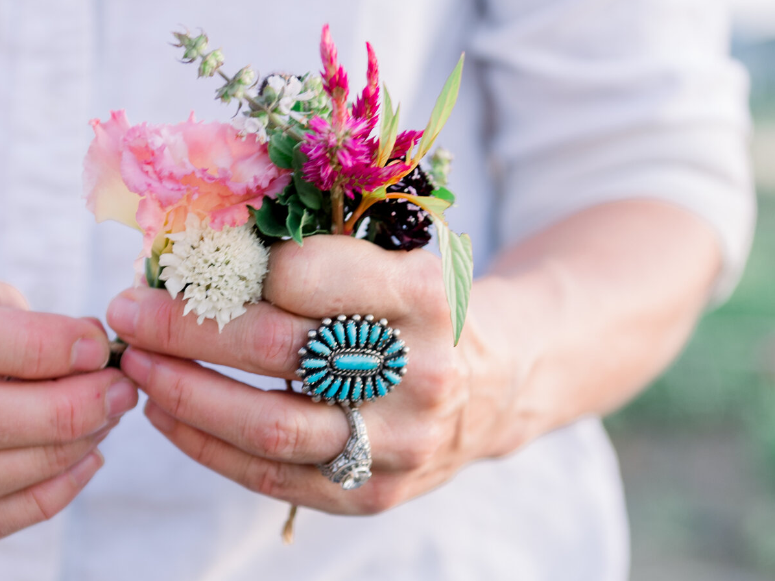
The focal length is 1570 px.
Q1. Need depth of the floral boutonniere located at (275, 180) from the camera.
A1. Depth: 38.2 centimetres.

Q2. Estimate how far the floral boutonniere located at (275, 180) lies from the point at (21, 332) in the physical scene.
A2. Roughly 7.3 centimetres in a straight line.

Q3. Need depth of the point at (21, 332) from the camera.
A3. The depth is 38.7 centimetres.

